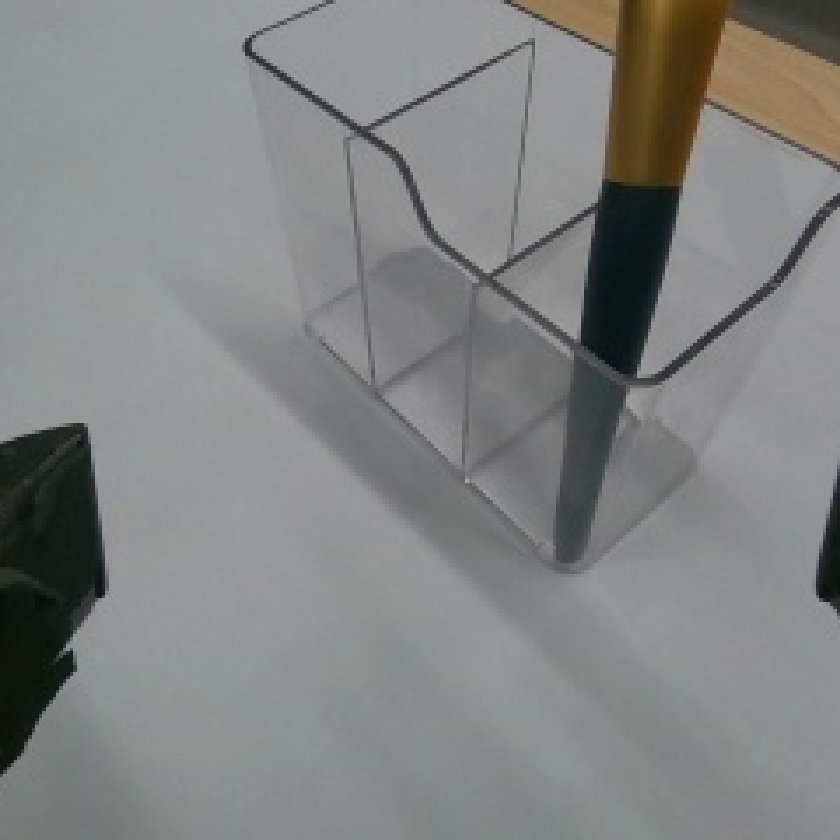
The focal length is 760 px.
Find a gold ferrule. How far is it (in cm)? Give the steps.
Position in the image: (649, 117)
Edge pixels: (612, 86), (703, 95)
Span in the image = √((703 - 612)² + (95 - 86)²) = 91 px
Physical span ≈ 1.7 cm
Depth = focal length · physical span / span in the image = 760 · 1.7 / 91 = 14.2 cm
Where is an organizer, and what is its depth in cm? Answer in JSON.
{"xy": [432, 103], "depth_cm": 17.6}
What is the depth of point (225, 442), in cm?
23.9
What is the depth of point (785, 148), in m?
0.150
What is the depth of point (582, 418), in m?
0.153
